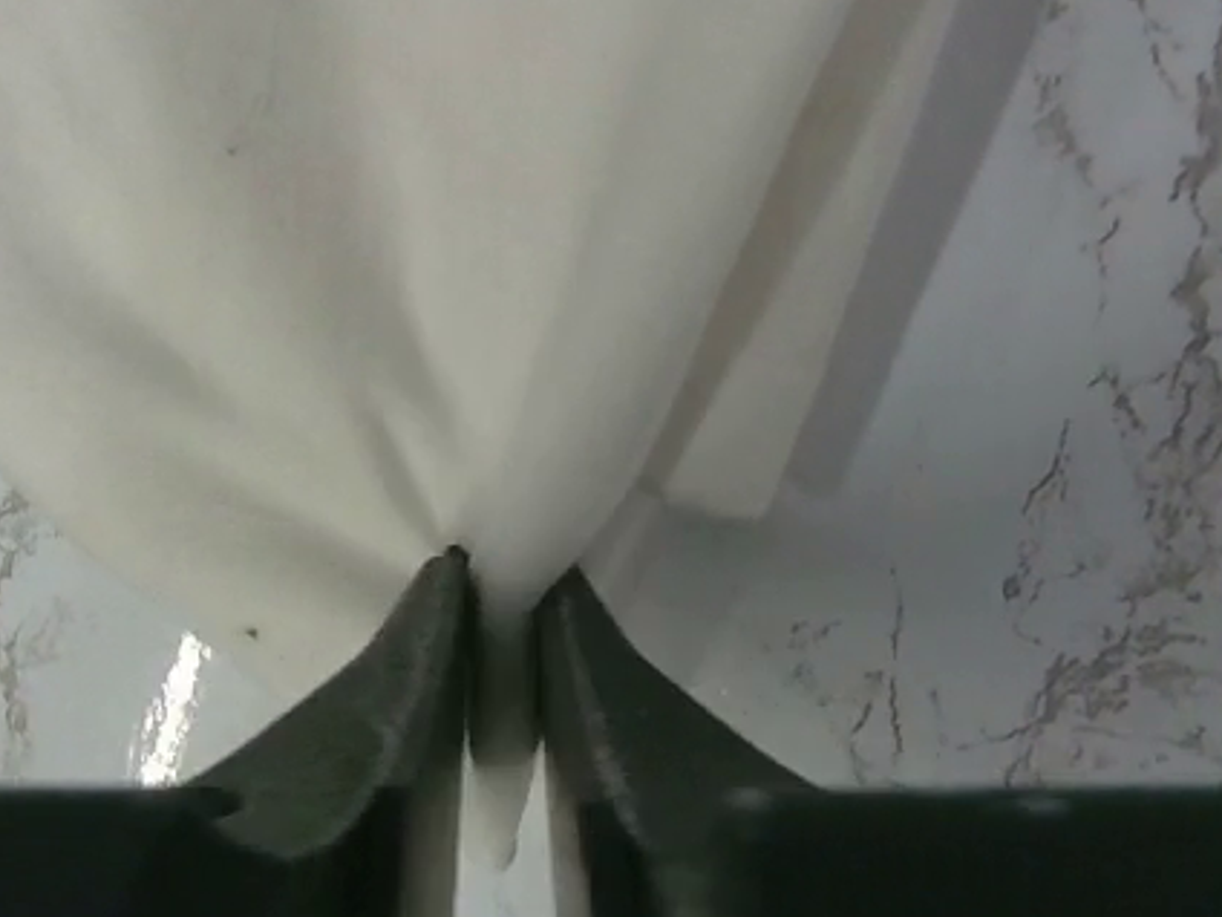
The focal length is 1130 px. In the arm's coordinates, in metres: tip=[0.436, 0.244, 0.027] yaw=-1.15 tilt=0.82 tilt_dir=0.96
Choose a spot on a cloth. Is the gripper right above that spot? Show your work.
Cloth: at (353, 154)
Going straight down, the gripper lands at: (501, 589)
Gap right in the image: about -0.020 m
Gap up in the image: about 0.056 m
Image right, in the arm's axes = (cos(yaw), sin(yaw)) = (cos(-1.15), sin(-1.15)) = (0.408, -0.913)
Image up, in the arm's axes = (-sin(yaw), cos(yaw)) = (0.913, 0.408)
Move = gap right * image right + gap up * image up = -0.020 * (0.408, -0.913) + 0.056 * (0.913, 0.408) = (0.043, 0.041) m
New position = tip + move = (0.436, 0.244) + (0.043, 0.041) = (0.479, 0.285) m
Length of the move = sqrt(0.043^2 + 0.041^2) = 0.059 m
Lined up (within 0.02 m)? 0.059 >= 0.02, so no
